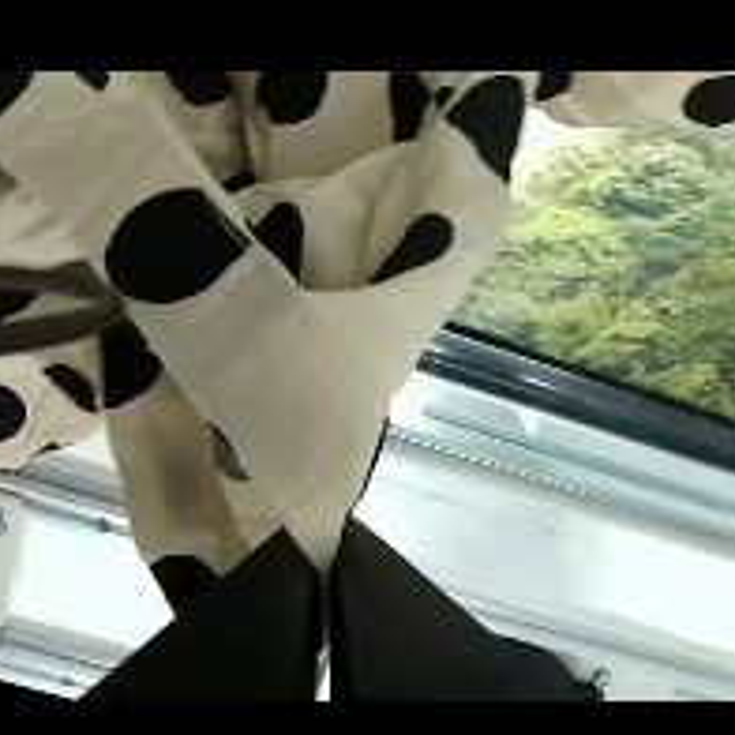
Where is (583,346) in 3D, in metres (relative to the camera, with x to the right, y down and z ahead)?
(0.098, -0.009, 0.400)

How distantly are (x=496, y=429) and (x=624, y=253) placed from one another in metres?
0.102

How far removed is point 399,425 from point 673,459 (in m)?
0.135

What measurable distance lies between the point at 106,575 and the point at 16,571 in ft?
0.169

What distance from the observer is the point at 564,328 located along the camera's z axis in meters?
0.396

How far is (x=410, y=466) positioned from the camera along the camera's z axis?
1.415 ft

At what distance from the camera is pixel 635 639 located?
48.1 cm

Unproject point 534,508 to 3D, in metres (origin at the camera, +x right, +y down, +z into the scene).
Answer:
(0.085, 0.072, 0.442)

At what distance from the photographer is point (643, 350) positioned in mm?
400

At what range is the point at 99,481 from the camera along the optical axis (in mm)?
441

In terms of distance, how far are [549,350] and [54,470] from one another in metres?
0.256

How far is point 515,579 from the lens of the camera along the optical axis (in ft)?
1.522

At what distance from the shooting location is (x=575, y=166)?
357 mm

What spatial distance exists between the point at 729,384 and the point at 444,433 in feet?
0.432

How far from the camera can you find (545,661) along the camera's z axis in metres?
0.467

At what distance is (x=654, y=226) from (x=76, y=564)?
13.49 inches

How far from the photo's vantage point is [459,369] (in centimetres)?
40.8

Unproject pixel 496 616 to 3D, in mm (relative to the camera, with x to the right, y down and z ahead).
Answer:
(72, 139, 474)
